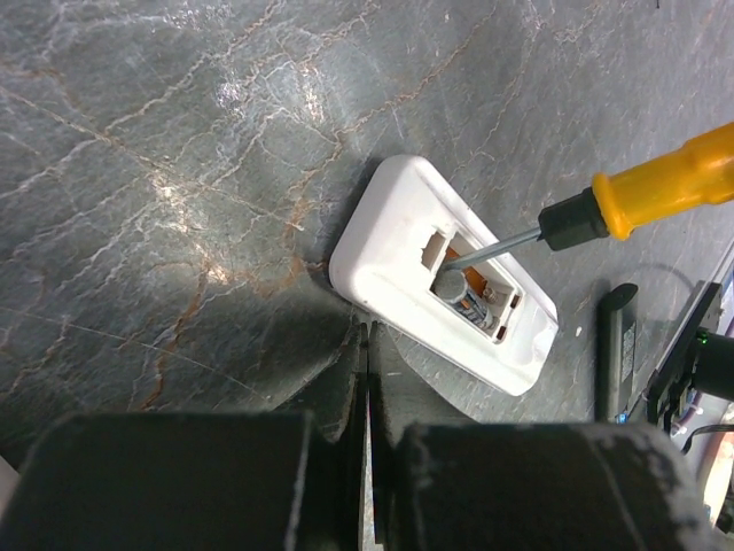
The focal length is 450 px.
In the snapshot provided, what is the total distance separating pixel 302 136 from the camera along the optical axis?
12.4cm

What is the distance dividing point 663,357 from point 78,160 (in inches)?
19.31

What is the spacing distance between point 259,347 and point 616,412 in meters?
0.29

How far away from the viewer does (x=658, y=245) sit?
0.35m

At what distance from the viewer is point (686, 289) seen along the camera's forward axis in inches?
17.33

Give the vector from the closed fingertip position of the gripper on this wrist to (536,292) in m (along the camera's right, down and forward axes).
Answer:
(0.071, -0.013, 0.040)

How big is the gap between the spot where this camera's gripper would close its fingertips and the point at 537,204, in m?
0.12

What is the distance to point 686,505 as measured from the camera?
0.03 m

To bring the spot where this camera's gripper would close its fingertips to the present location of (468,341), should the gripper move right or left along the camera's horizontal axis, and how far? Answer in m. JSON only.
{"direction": "right", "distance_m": 0.036}

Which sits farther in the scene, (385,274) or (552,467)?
(385,274)

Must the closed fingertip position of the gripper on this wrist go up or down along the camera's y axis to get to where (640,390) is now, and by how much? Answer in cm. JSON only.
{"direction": "down", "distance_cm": 8.2}

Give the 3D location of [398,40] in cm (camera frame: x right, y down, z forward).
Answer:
(0.8, -7.4, 14.1)

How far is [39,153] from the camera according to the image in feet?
0.28

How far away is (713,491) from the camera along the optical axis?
0.69 m

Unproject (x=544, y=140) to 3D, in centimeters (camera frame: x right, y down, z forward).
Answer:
(8.0, -6.4, 21.0)

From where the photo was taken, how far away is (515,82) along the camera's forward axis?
18.7cm

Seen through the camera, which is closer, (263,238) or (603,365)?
(263,238)

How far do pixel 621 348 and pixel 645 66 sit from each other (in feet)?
0.58

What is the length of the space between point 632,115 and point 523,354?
185 millimetres

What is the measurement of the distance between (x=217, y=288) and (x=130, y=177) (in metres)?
0.03

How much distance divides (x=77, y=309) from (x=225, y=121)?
5.4cm

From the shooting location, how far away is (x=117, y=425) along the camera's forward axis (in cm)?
3.3

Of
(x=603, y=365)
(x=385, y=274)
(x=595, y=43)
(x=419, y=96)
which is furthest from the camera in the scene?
(x=603, y=365)

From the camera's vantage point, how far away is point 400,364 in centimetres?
10.8

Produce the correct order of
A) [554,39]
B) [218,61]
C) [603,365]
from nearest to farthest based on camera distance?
1. [218,61]
2. [554,39]
3. [603,365]

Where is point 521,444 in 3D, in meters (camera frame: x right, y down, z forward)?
(0.011, 0.012, 0.032)

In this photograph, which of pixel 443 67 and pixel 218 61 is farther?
pixel 443 67
